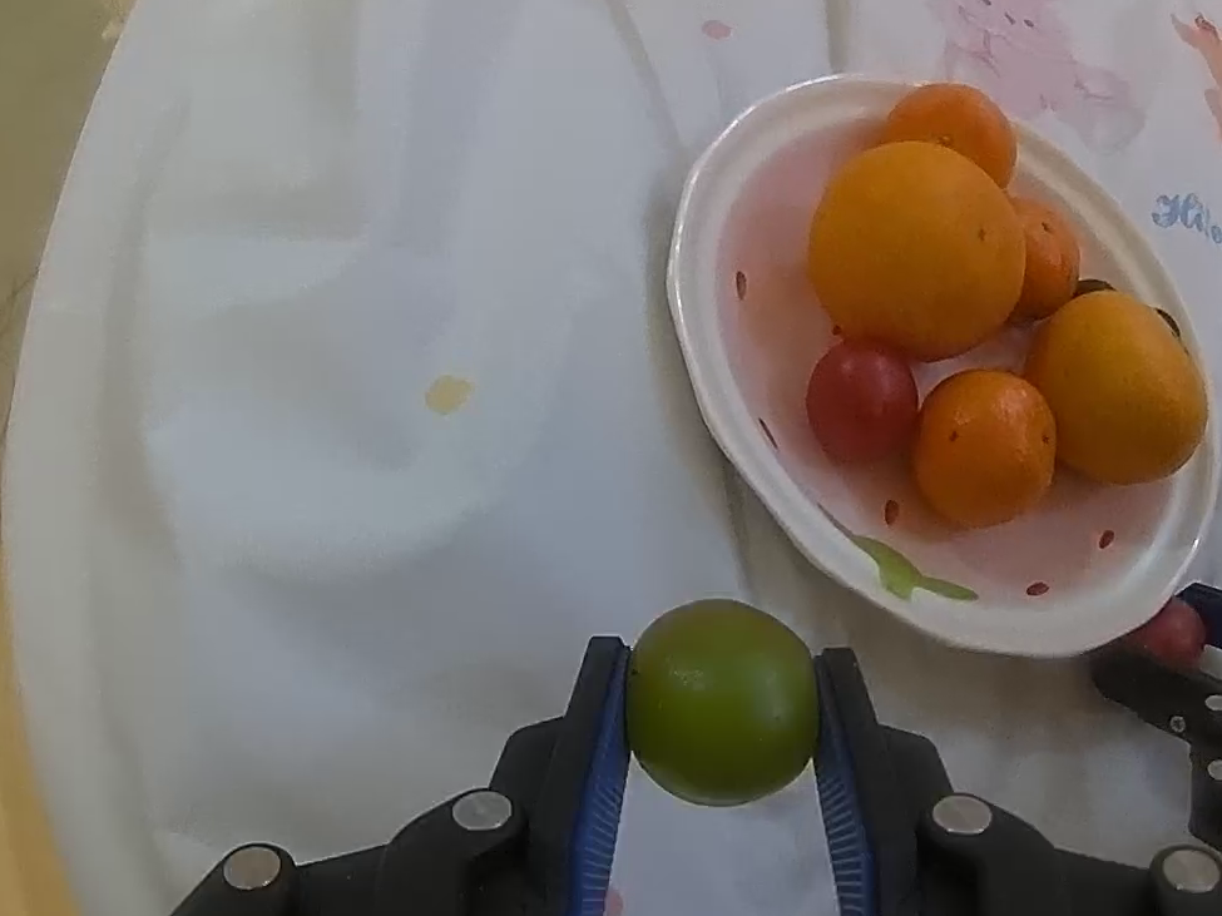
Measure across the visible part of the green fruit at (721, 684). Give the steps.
Physical span ≈ 3.1 cm
Edges: (721, 599), (721, 805)
Apparent span = 805 − 599 = 206 px
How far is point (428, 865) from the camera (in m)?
0.07
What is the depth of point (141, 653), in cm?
14.0
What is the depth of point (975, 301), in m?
0.19
